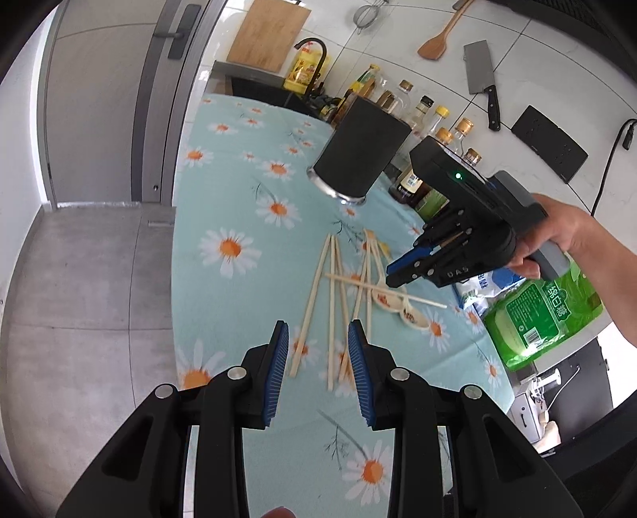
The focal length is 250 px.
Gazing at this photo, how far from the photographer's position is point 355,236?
35.1 cm

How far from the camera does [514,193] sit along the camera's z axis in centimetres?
15.3

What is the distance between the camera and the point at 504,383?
30.7 cm

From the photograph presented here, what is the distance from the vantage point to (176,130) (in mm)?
936

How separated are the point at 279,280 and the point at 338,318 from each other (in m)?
0.069

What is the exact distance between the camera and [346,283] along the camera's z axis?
28.1cm

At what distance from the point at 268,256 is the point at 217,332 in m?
0.101

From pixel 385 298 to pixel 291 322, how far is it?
0.130 metres

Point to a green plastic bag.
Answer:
(541,314)

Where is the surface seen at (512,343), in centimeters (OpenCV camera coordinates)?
(35.5, 14.0, 33.3)

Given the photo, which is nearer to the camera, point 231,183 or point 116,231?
point 231,183

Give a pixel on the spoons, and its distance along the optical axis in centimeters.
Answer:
[384,298], 29.0 centimeters

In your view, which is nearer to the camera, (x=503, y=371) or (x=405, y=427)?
(x=405, y=427)

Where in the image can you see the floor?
[87,279]

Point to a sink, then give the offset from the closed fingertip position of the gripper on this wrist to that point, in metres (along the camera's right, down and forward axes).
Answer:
[270, 89], offset (-0.219, -0.820, 0.741)

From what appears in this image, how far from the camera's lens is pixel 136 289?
926mm

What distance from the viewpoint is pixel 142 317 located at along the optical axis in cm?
87.0

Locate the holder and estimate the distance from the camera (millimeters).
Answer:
[361, 156], 345 millimeters

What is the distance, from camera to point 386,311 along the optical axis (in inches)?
11.07

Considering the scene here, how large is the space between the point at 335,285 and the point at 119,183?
1.466m

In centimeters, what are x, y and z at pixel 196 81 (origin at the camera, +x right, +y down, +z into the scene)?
(-55.8, -83.8, 76.7)

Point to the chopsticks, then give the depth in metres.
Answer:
[314, 288], 0.252 metres

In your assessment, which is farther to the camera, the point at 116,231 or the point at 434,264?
the point at 116,231
